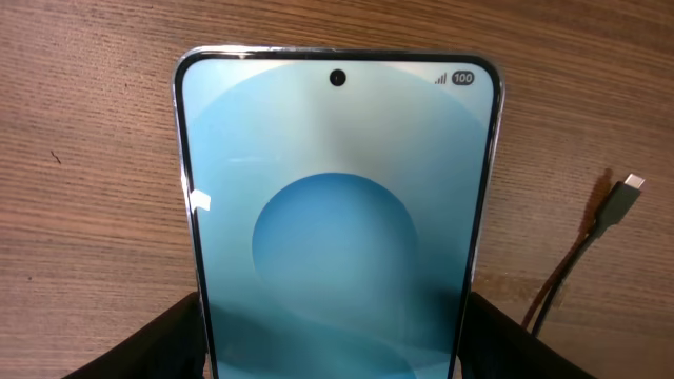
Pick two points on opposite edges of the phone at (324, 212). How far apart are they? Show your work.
Real span ≈ 6.9 cm
Edges: (187, 212), (480, 212)
Span in pixels = 480 - 187 = 293 px
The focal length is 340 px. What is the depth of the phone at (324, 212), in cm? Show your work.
Distance from the camera = focal length * real span / span in pixels = 340 * 6.9 / 293 = 8.0 cm
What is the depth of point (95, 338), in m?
0.176
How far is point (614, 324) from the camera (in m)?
0.218
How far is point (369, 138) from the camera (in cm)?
7.5
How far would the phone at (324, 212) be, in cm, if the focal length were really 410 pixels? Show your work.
Distance from the camera = focal length * real span / span in pixels = 410 * 6.9 / 293 = 9.7 cm
